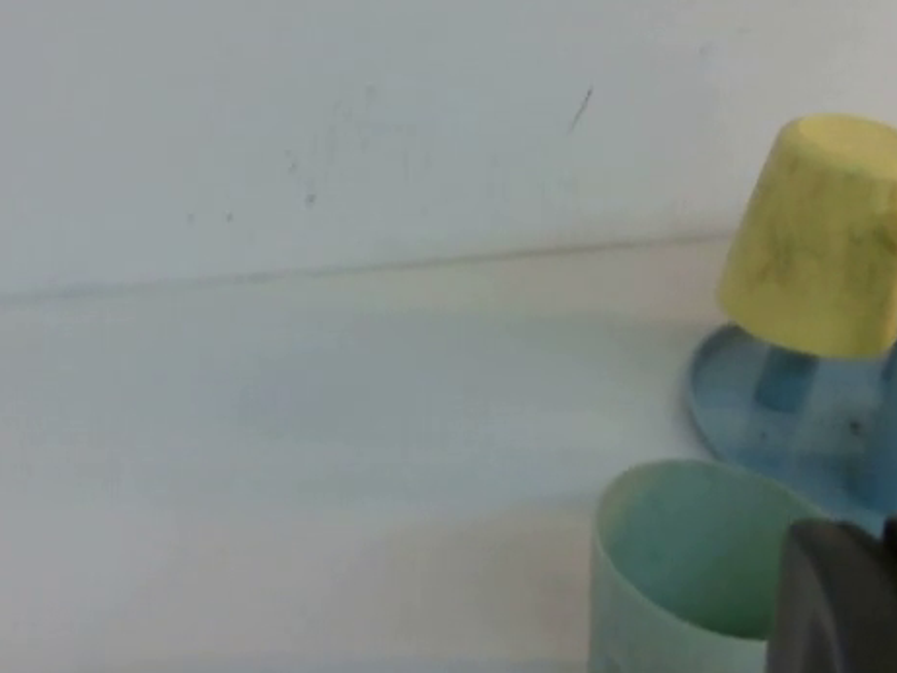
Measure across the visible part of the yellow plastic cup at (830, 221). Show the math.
Real span ≈ 9.6 cm
Endpoints: (798, 351), (857, 117)
Apparent span = √((857 - 798)² + (351 - 117)²) = 241 px
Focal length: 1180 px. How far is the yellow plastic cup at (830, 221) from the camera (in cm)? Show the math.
Depth = focal length × real span / apparent span = 1180 × 9.6 / 241 = 47.0 cm
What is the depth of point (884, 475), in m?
0.483
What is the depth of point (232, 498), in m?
0.461
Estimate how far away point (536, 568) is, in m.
0.446
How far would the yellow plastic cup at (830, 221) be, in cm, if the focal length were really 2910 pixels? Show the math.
Depth = focal length × real span / apparent span = 2910 × 9.6 / 241 = 115.9 cm
